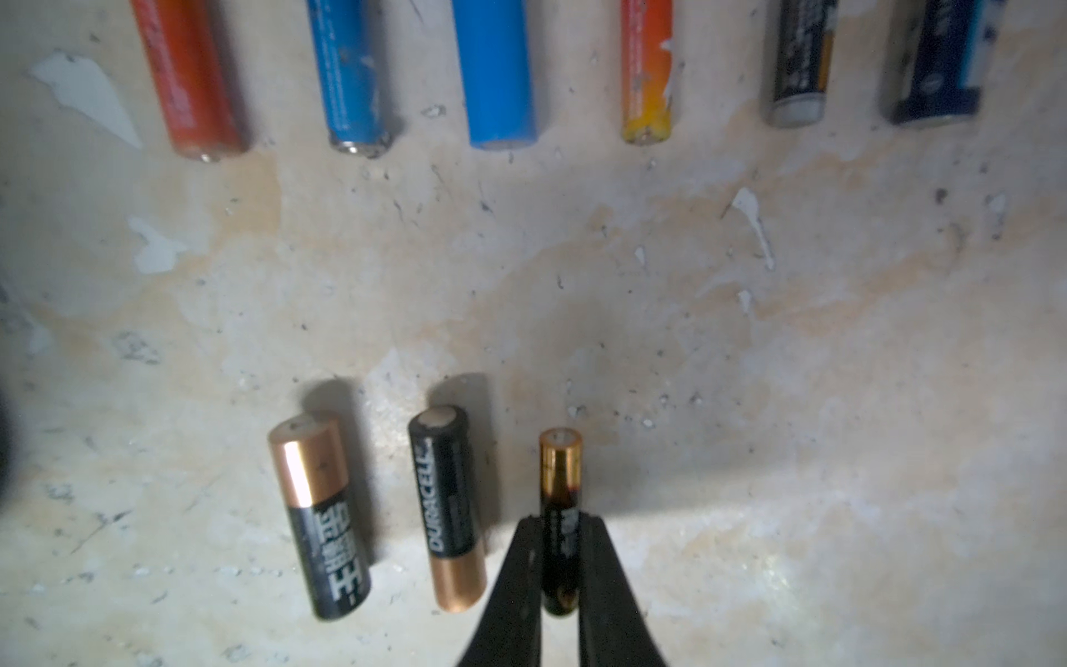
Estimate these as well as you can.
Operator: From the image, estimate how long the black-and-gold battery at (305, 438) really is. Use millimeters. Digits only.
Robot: 48
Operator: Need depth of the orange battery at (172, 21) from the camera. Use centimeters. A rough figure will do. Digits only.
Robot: 6
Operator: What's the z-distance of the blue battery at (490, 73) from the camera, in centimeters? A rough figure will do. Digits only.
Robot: 7
